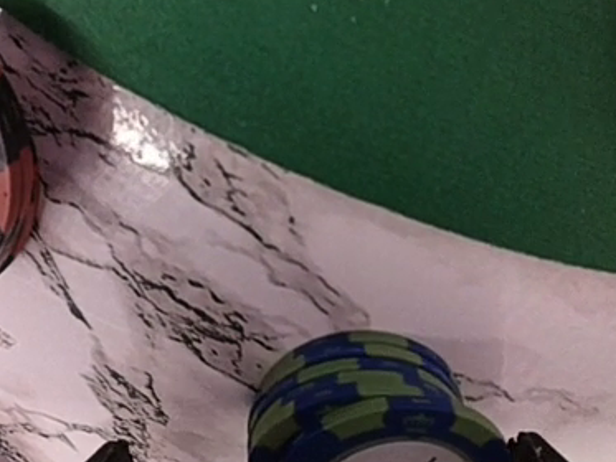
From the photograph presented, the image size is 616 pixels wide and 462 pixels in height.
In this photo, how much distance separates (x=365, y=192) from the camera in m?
0.085

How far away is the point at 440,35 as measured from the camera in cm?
7.5

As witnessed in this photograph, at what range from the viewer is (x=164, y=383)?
0.341 feet

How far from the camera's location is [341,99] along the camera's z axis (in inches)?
3.11

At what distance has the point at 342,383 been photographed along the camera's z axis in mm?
86

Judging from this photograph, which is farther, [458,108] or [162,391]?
[162,391]

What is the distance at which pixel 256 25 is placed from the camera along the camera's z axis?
75 millimetres

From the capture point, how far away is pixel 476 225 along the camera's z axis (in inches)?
3.40

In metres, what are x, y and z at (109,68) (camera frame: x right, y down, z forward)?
(-0.029, -0.024, 0.078)

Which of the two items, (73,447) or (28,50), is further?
(73,447)

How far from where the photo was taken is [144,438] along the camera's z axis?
0.362 ft

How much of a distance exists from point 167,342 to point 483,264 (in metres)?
0.057

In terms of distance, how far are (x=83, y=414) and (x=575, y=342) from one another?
0.099m

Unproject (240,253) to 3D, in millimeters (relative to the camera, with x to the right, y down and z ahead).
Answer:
(-11, 4, 92)

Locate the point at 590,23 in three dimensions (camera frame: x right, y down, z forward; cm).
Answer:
(4.2, -3.0, 7.3)

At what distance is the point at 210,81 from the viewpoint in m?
0.079

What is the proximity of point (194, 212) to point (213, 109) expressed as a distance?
0.058ft

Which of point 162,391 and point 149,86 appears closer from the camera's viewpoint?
point 149,86
